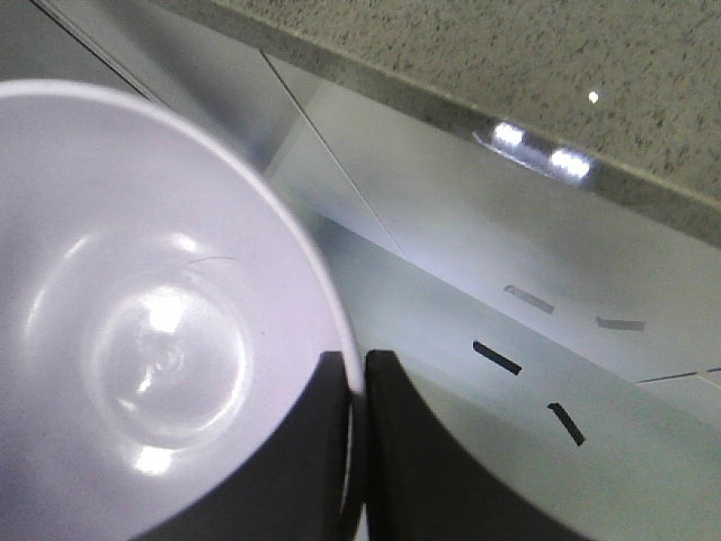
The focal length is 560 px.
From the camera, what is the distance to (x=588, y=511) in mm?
988

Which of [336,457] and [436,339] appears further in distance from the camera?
[436,339]

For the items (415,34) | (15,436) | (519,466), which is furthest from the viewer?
(519,466)

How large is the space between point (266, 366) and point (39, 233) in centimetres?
6.8

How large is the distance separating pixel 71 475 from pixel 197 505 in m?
0.10

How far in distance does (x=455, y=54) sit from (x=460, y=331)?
0.80m

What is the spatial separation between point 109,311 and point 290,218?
79mm

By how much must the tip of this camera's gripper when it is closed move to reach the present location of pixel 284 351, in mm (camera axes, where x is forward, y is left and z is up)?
(21, 20, 5)

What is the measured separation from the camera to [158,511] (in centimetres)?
14.5

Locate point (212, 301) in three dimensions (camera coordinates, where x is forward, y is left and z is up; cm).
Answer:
(15.1, 4.0, -1.3)

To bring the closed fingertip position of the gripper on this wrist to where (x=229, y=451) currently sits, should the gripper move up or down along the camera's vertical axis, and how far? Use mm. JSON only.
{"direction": "down", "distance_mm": 22}

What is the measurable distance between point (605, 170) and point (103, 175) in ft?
0.67

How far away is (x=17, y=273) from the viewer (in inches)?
5.84

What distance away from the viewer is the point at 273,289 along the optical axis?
139 mm

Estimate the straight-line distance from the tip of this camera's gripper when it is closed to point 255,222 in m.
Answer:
0.05

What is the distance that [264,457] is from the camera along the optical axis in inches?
2.99

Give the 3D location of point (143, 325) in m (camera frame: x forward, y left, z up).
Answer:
(0.154, 0.060, -0.019)

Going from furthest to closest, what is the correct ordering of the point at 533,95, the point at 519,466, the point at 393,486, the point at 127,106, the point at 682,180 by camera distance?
the point at 519,466
the point at 533,95
the point at 682,180
the point at 127,106
the point at 393,486

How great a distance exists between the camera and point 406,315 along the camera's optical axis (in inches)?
41.59

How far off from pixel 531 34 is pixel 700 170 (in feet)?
0.32

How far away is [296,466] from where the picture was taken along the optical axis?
0.242ft

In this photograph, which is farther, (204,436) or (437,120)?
(437,120)

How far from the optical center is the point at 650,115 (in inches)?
9.36

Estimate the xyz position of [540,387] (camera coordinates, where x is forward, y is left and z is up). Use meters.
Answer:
(0.970, -0.309, -0.230)

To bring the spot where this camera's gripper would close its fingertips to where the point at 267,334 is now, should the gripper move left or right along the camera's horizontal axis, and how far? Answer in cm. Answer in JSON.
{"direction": "left", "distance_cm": 2.5}

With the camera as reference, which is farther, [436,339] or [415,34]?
[436,339]

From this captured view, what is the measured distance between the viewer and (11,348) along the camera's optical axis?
15.2 centimetres
